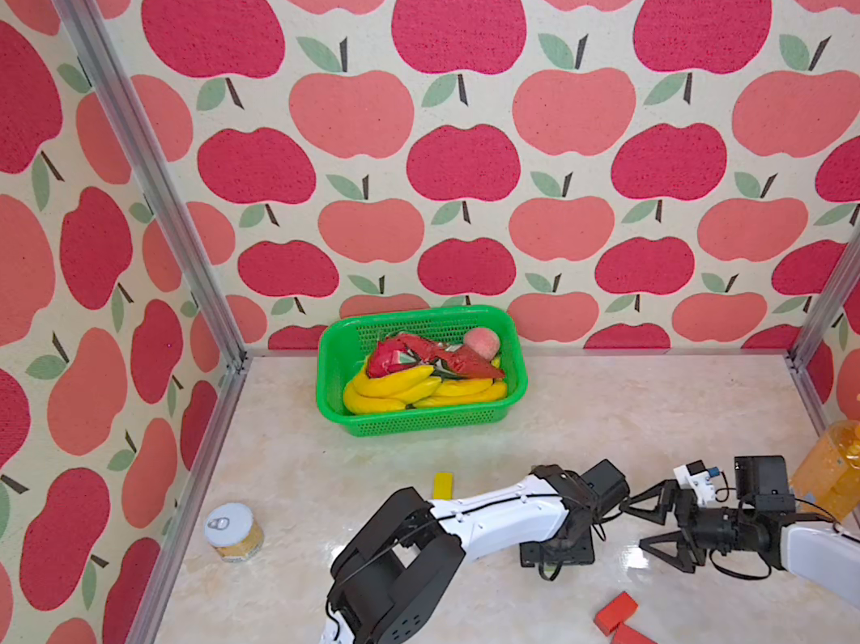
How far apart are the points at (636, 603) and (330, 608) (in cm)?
49.3
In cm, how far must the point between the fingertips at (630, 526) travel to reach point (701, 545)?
11.0
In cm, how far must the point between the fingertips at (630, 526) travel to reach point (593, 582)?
11.2
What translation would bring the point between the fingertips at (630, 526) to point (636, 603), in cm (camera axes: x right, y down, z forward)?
0.9, 11.5, 0.2
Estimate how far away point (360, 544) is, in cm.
56.7
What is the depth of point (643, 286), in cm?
116.2
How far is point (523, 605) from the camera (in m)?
0.895
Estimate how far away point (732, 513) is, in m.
0.803
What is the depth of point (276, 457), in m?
1.079
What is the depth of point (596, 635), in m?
0.873
